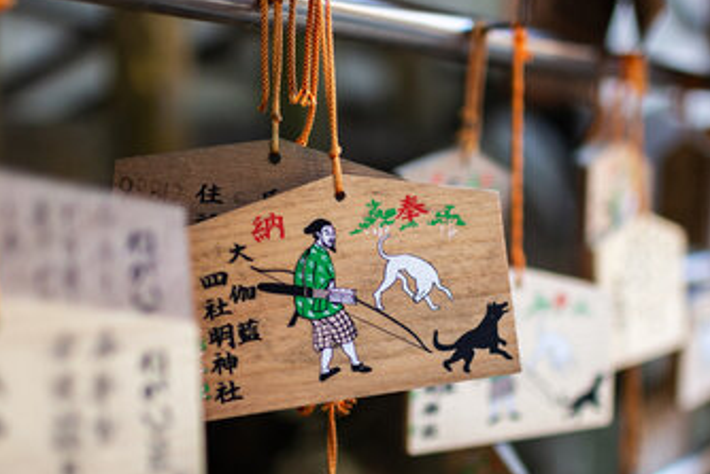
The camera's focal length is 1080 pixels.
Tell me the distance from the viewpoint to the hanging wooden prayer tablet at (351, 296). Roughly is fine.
45 centimeters
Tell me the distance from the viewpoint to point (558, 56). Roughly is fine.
62 centimeters
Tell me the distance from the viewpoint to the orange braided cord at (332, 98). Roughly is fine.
46 centimeters
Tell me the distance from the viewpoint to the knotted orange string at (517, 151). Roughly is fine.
57 centimeters
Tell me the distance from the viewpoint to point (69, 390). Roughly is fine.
36 centimeters
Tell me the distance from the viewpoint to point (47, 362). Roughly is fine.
35 centimeters
